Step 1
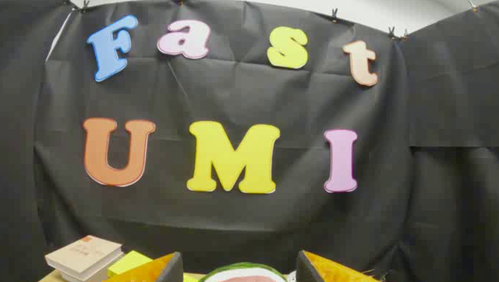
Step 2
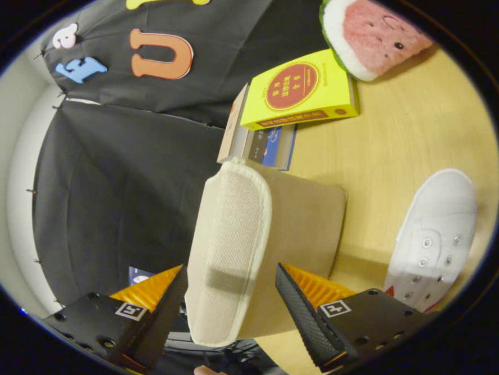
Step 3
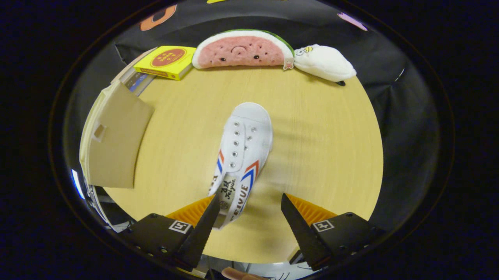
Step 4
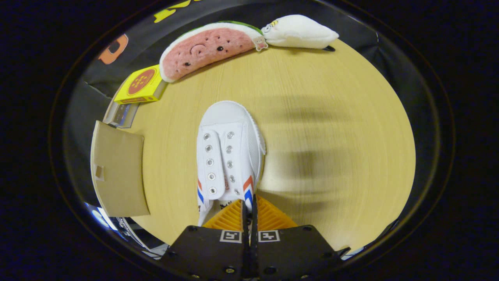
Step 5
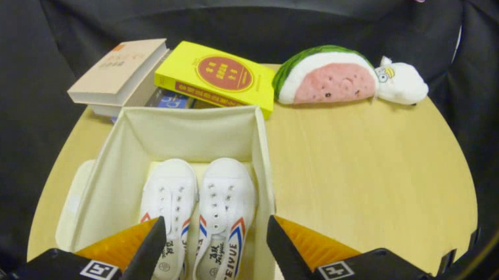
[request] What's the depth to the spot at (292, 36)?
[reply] 55.8 cm
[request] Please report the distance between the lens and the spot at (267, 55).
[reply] 60.9 cm
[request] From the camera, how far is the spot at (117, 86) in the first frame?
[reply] 85.3 cm
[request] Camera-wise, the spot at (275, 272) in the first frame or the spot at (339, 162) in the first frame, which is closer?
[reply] the spot at (275, 272) in the first frame
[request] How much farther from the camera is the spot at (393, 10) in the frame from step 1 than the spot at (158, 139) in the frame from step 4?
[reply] 88.2 cm
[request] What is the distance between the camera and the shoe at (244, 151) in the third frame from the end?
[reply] 17.7 cm
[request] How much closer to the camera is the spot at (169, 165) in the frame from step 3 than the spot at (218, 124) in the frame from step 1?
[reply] 67.2 cm
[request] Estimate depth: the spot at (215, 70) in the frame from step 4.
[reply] 24.0 cm
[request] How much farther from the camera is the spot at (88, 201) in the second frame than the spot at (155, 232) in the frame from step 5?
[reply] 63.7 cm
